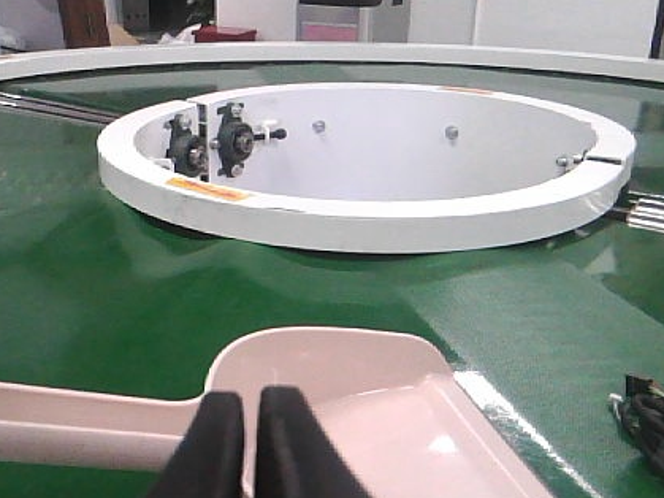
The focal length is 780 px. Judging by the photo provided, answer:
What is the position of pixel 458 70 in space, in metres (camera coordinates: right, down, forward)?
(0.254, -0.362, 1.630)

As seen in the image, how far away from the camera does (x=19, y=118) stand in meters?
1.096

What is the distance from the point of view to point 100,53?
5.092 ft

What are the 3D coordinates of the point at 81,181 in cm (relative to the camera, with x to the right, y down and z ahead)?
(-26.5, -7.1, 80.9)

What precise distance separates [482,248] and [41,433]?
0.465 metres

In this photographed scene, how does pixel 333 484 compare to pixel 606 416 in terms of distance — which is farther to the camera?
pixel 606 416

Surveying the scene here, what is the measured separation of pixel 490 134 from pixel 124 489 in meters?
0.876

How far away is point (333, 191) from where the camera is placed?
3.945 ft

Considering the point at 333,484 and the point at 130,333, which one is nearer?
the point at 333,484

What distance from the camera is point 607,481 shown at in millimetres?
396

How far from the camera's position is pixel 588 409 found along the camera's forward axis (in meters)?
0.455

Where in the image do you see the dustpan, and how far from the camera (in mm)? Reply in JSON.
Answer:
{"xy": [401, 438], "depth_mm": 407}

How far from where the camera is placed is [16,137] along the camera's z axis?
0.988 meters

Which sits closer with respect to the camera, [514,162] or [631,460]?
[631,460]

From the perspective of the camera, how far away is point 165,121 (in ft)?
3.149

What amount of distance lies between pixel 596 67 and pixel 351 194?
0.663 metres

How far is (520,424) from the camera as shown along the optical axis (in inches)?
17.05

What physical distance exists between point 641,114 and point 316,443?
124.1cm
